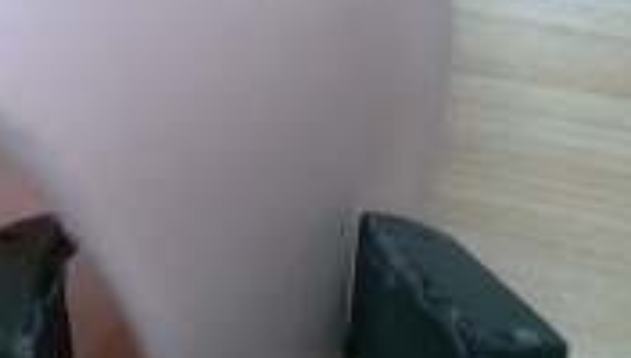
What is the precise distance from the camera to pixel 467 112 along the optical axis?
0.516 feet

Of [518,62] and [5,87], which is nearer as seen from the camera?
[5,87]

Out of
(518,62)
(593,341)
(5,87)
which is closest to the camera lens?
(5,87)

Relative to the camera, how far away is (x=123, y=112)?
7.5 cm

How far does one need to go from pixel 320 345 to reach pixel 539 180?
0.072 meters

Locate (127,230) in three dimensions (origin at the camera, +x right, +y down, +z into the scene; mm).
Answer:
(-15, 4, 61)

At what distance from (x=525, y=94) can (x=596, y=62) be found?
1.5 cm

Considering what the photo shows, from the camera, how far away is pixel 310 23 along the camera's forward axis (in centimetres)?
8.7

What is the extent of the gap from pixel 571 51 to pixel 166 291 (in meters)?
0.121

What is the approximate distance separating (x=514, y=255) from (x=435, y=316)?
6.9 cm

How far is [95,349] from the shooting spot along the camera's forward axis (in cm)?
11.3

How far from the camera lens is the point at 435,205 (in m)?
0.148

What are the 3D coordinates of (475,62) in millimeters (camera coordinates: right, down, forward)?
(30, -22, 163)

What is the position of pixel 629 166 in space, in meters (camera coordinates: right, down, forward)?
(0.054, -0.002, 0.152)

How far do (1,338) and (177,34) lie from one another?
0.032 metres

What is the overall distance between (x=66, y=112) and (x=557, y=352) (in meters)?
0.047

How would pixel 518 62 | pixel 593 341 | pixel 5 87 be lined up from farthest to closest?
pixel 518 62 → pixel 593 341 → pixel 5 87

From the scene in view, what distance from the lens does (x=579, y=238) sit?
14.5 cm

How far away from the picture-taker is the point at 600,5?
0.170 metres

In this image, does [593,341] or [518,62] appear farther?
[518,62]

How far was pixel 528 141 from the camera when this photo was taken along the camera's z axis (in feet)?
0.507

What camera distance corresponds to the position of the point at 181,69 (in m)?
0.070
